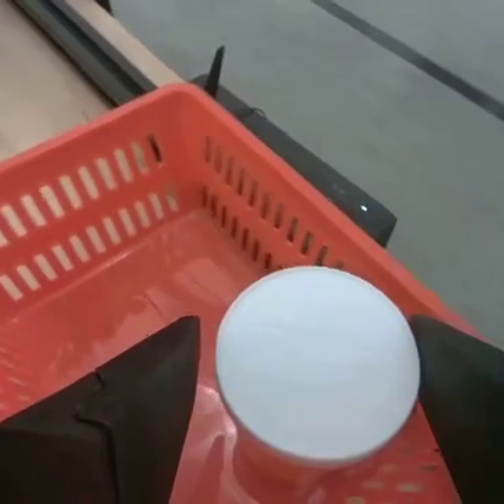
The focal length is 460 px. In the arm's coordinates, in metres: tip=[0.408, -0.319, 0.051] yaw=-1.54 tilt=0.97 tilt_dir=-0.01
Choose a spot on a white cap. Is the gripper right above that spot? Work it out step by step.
White cap: at (318, 360)
Spot straight below the gripper: (305, 332)
Offset right in the image ≈ 0.001 m
Offset up in the image ≈ -0.012 m
Image right, in the arm's axes = (cos(yaw), sin(yaw)) = (cos(-1.54), sin(-1.54)) = (0.031, -1.000)
Image up, in the arm's axes = (-sin(yaw), cos(yaw)) = (1.000, 0.031)
Move = offset right × image right + offset up × image up = 0.001 × (0.031, -1.000) + (-0.012) × (1.000, 0.031) = (-0.012, -0.001) m
Goal = tip + move = (0.408, -0.319) + (-0.012, -0.001) = (0.396, -0.320) m
Distance to move = √((-0.012)² + (-0.001)²) = 0.012 m
Lined up (within 0.02 m)? 0.012 < 0.02, so yes
